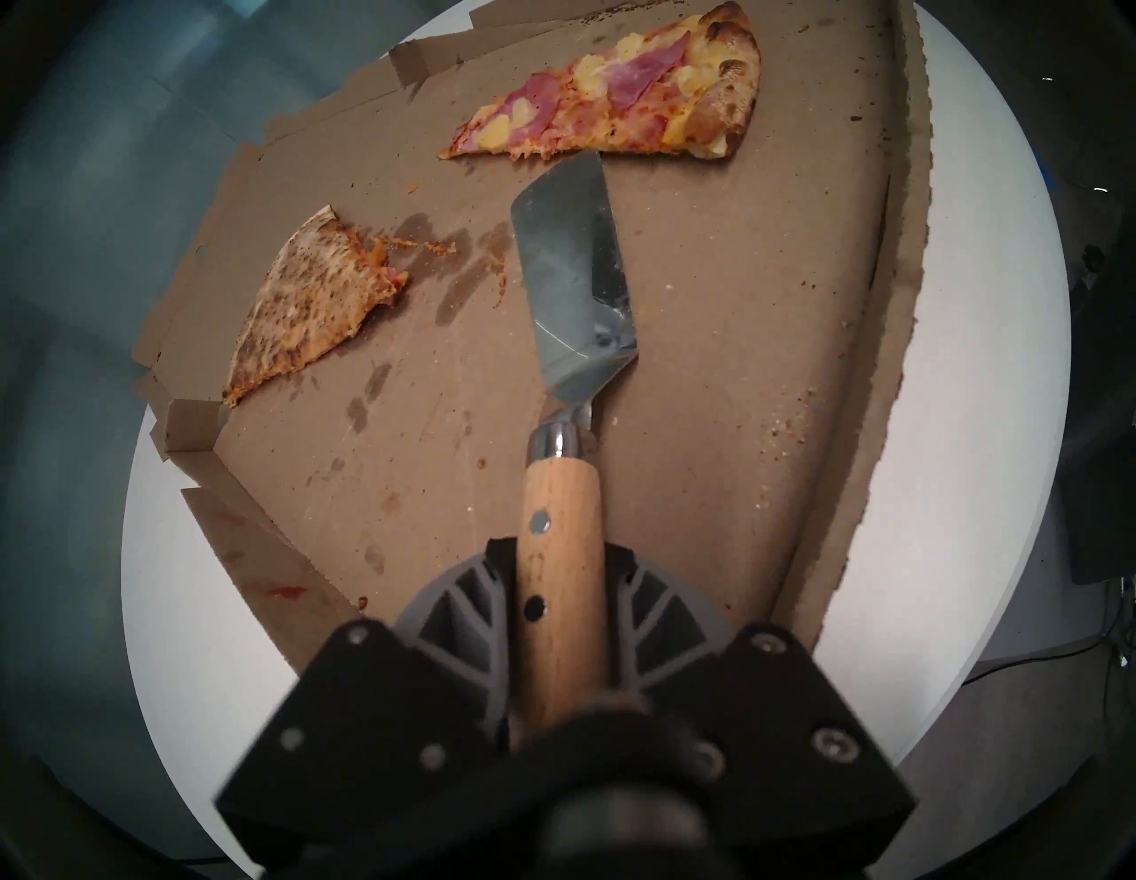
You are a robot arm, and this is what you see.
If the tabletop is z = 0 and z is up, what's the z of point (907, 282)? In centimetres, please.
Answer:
4.4 cm
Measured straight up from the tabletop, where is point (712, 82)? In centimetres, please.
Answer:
1.6 cm
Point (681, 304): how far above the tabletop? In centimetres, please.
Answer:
0.0 cm
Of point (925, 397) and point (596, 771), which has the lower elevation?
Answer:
point (925, 397)
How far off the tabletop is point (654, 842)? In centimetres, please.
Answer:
8.2 cm
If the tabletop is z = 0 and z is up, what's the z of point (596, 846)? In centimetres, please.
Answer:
8.5 cm
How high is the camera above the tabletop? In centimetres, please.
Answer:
13.3 cm
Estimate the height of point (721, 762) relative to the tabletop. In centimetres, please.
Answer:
6.7 cm
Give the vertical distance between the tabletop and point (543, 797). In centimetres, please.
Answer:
8.3 cm
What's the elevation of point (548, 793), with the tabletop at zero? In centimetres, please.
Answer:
8.3 cm
